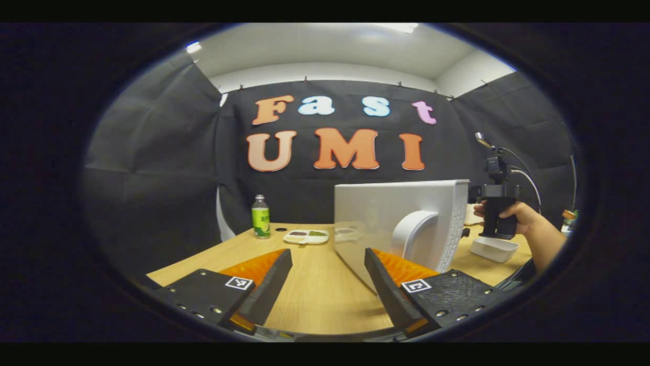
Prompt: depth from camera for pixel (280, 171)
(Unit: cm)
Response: 97.0 cm

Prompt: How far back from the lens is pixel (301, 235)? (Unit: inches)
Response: 25.0 in

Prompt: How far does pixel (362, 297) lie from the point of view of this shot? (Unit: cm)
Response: 23.0 cm

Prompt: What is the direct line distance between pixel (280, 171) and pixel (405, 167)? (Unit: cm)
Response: 73.3 cm

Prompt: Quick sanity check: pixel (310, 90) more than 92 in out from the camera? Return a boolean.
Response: false

